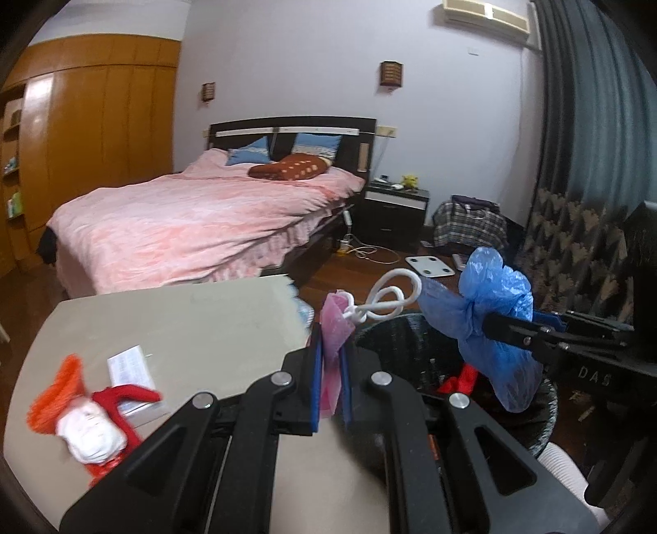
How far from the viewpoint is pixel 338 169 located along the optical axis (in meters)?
2.04

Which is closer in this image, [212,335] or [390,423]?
[390,423]

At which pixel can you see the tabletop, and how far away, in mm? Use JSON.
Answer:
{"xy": [173, 329], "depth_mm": 340}

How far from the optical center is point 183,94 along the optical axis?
2391 mm

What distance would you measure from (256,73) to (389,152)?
171.3 centimetres

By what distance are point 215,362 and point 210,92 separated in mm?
3240

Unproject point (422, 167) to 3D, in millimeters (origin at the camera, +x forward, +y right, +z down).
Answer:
(1941, 793, -878)

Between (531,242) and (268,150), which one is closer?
(531,242)

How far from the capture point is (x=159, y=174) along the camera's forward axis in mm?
2749

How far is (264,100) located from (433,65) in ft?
5.56

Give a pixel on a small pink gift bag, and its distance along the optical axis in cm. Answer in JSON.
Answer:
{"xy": [335, 329], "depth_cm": 9.5}

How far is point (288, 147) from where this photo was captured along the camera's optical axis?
2.14 meters

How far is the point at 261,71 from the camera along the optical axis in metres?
2.00

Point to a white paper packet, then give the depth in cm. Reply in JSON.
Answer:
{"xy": [132, 378], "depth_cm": 21.2}

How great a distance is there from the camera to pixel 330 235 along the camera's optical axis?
1617mm

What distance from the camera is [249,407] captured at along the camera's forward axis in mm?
65

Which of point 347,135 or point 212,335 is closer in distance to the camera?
point 212,335

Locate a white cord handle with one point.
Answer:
(390, 298)

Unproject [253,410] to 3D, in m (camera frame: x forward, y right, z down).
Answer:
(0.064, -0.022, 0.042)

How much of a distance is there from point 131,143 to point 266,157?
1979 mm

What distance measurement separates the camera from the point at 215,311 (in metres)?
0.39
